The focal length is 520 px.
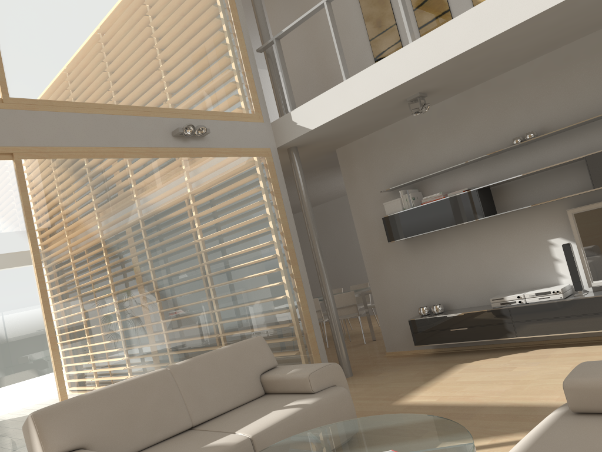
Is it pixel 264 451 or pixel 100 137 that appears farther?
pixel 100 137

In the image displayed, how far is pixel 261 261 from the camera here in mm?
5410

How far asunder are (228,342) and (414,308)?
2401 mm

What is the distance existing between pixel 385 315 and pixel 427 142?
7.15ft

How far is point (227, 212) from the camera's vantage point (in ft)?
17.2

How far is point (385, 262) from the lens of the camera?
6.40m

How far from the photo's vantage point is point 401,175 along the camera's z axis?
6.12 m

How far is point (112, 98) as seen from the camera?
4655 mm

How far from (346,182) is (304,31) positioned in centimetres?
211

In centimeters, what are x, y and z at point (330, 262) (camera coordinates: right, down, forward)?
(69, 84, 1212)

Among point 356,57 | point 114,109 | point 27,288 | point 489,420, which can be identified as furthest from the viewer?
point 356,57

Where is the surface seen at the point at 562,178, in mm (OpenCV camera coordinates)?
(2456, -450, 4900)

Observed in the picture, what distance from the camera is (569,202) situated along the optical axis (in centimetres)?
488

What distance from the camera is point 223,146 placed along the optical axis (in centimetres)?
541

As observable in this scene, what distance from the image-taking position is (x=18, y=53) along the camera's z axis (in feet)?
13.7

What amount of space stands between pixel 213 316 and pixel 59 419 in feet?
6.43

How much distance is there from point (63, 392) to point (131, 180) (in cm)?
181

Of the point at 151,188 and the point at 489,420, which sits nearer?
the point at 489,420

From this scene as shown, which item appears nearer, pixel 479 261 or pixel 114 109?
pixel 114 109

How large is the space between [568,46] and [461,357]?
10.5 feet

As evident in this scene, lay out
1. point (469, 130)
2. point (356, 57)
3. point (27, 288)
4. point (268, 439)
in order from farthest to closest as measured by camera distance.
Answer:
point (356, 57) > point (469, 130) > point (27, 288) > point (268, 439)

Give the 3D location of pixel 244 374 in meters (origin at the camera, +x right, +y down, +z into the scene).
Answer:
(-0.42, 1.10, 3.86)

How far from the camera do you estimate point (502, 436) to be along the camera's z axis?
10.4ft
